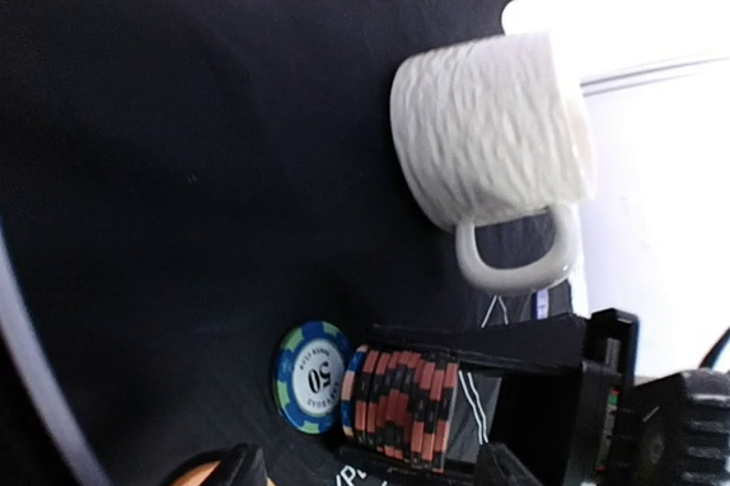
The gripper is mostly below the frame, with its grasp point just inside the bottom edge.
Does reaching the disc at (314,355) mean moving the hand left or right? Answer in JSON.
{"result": "left"}
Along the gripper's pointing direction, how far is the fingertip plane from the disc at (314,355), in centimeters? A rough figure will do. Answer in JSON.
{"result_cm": 5}
